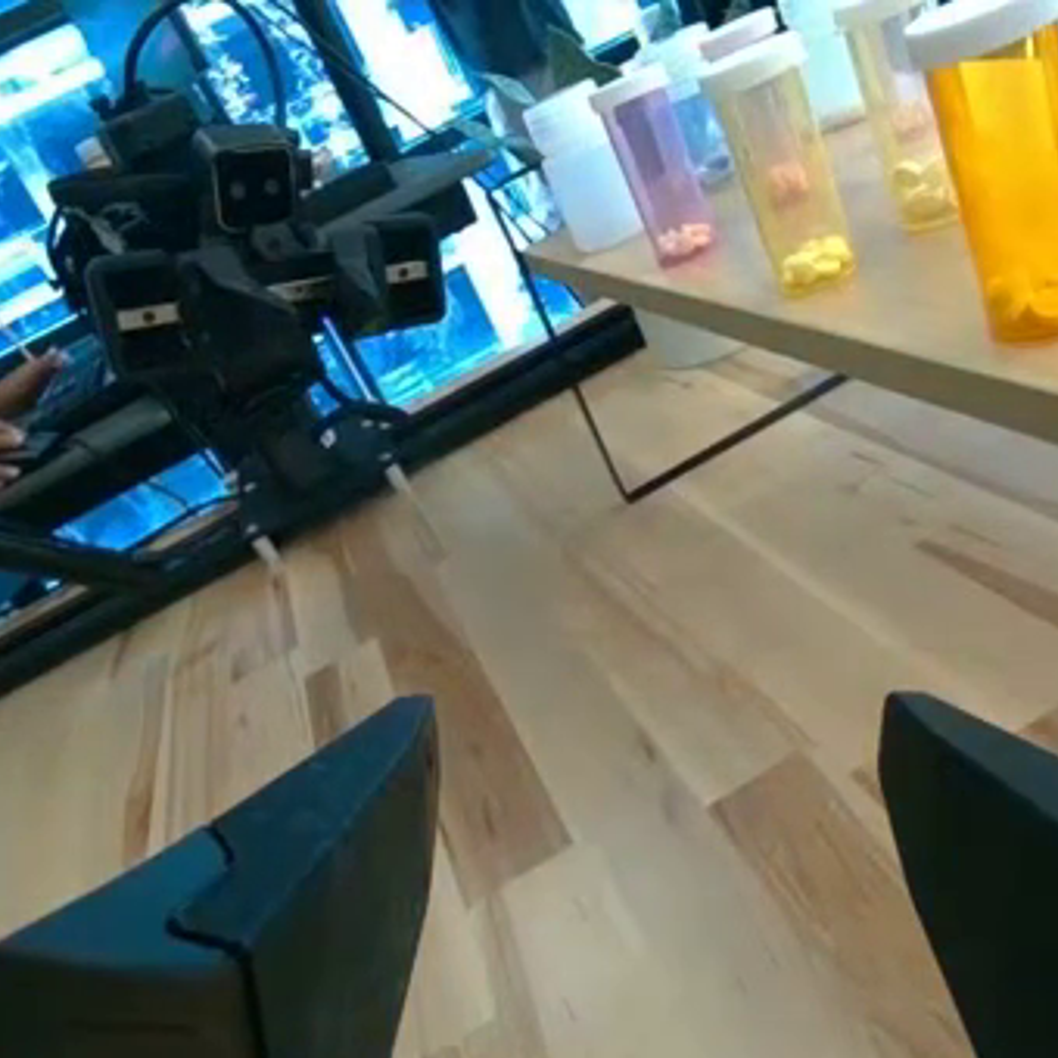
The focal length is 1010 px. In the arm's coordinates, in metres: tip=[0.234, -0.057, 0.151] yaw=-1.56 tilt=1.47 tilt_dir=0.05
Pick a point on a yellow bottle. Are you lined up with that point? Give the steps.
Yellow bottle: pixel (984, 48)
Where the gripper would land if lowered straight down: below the image
Error right in the image: about 0.079 m
Error up in the image: about 0.100 m
Image right, in the arm's axes = (cos(yaw), sin(yaw)) = (cos(-1.56), sin(-1.56)) = (0.011, -1.000)
Image up, in the arm's axes = (-sin(yaw), cos(yaw)) = (1.000, 0.011)
Move = error right * image right + error up * image up = 0.079 * (0.011, -1.000) + 0.100 * (1.000, 0.011) = (0.101, -0.078) m
Goal = tip + move = (0.234, -0.057) + (0.101, -0.078) = (0.335, -0.135) m
Distance to move = sqrt(0.101^2 + (-0.078)^2) = 0.128 m
Lined up (within 0.02 m)? 0.128 >= 0.02, so no
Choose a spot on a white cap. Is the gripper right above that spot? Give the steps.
White cap: pixel (779, 57)
Where the gripper would land if lowered straight down: below the image
Error right in the image: about 0.061 m
Error up in the image: about 0.190 m
Image right, in the arm's axes = (cos(yaw), sin(yaw)) = (cos(-1.56), sin(-1.56)) = (0.011, -1.000)
Image up, in the arm's axes = (-sin(yaw), cos(yaw)) = (1.000, 0.011)
Move = error right * image right + error up * image up = 0.061 * (0.011, -1.000) + 0.190 * (1.000, 0.011) = (0.191, -0.059) m
Goal = tip + move = (0.234, -0.057) + (0.191, -0.059) = (0.425, -0.116) m
Distance to move = sqrt(0.191^2 + (-0.059)^2) = 0.200 m
Lined up (within 0.02 m)? 0.200 >= 0.02, so no
